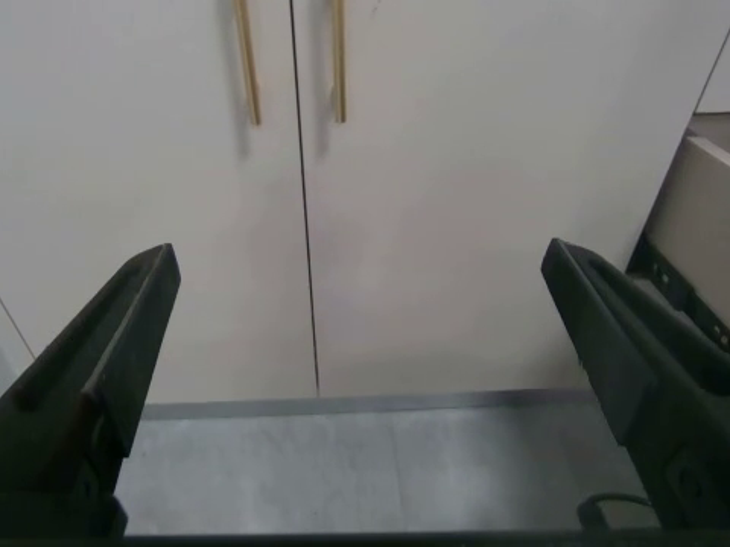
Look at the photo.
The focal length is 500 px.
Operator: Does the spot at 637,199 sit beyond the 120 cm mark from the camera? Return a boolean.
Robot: false
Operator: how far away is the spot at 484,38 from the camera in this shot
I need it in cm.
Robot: About 45.8 cm.
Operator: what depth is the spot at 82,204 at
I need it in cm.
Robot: It's about 52.1 cm away.
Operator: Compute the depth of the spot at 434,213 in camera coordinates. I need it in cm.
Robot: It's 57.1 cm away.
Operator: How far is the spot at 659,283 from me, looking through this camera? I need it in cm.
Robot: About 61.7 cm.
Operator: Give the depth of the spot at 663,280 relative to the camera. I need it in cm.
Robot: 60.8 cm or so.
